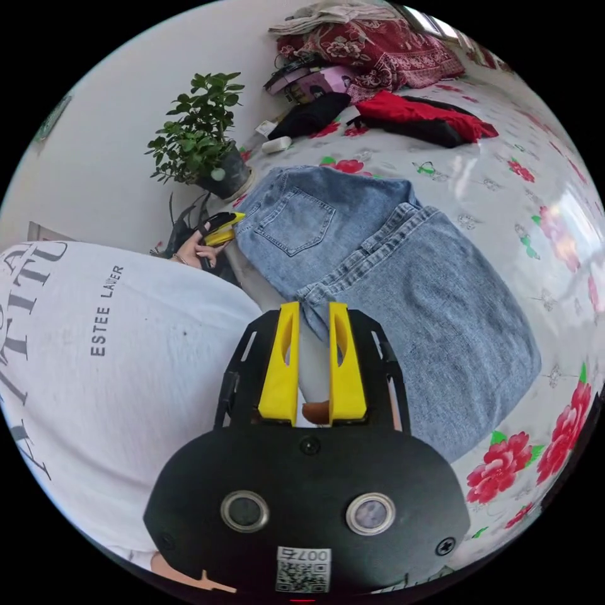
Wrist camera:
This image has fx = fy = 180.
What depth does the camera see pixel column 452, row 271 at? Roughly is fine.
about 17 cm

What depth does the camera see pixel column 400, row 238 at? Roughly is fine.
about 21 cm

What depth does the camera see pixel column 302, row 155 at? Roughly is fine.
about 42 cm

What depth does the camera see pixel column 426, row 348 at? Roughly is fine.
about 17 cm

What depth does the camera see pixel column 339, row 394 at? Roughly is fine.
about 6 cm

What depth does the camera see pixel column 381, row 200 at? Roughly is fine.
about 23 cm

